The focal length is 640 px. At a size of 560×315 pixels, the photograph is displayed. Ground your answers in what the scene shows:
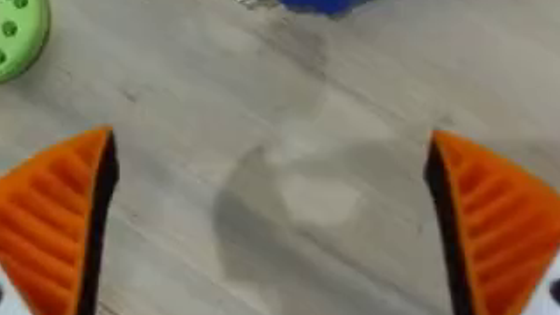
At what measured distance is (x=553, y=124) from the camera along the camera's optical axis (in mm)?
408

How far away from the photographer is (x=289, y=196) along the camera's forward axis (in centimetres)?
41.7

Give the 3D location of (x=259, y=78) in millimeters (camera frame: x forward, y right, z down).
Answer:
(414, -13, -51)

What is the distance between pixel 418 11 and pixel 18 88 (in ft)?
0.873

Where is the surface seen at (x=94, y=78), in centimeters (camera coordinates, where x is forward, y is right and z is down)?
(41.9, -12.2, -5.2)

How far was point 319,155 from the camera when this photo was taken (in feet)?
1.361

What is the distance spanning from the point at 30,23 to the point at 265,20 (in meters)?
0.149

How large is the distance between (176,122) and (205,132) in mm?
20

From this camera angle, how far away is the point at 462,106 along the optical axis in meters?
0.410

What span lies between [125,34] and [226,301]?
18.7cm

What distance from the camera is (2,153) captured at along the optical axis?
1.390 feet

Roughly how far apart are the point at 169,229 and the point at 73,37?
142 millimetres

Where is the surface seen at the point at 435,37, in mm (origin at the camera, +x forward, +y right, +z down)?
(409, 99, -76)

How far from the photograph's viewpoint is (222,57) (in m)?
0.415

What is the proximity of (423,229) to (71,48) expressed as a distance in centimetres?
25.7

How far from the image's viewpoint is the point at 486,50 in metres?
0.408

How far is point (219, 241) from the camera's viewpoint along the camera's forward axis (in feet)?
1.377

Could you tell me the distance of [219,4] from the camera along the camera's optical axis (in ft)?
1.357
